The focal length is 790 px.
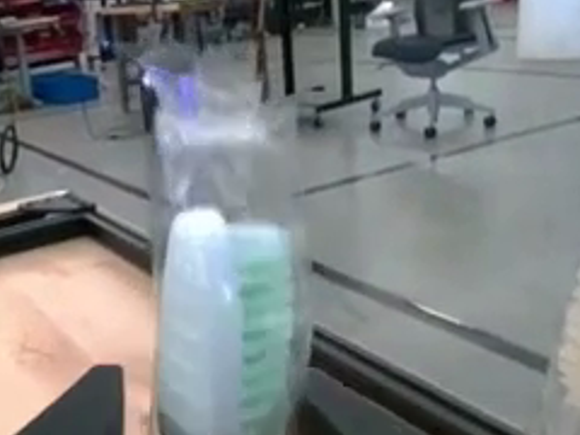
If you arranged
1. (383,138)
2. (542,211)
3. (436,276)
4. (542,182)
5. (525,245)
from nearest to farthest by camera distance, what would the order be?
1. (436,276)
2. (525,245)
3. (542,211)
4. (542,182)
5. (383,138)

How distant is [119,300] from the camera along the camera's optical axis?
56.6 cm

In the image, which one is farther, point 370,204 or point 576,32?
point 576,32

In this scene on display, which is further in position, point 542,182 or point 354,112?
point 354,112

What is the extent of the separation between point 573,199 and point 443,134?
132.8cm

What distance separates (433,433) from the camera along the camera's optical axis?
38.4cm

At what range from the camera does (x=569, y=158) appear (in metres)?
4.133

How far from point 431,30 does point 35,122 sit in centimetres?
295.3

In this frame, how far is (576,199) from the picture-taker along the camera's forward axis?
139.86 inches

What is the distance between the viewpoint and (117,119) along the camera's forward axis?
5.711 metres

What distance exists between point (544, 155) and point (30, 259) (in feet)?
12.613

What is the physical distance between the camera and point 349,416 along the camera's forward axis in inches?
3.44

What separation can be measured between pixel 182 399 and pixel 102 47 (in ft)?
21.046

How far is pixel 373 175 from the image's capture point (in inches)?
161.39

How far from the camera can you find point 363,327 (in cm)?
248.6

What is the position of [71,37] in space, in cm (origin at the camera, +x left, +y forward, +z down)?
(173.6, 609.1, -143.1)

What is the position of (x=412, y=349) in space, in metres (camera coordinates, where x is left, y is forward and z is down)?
(-0.334, 2.338, 0.380)
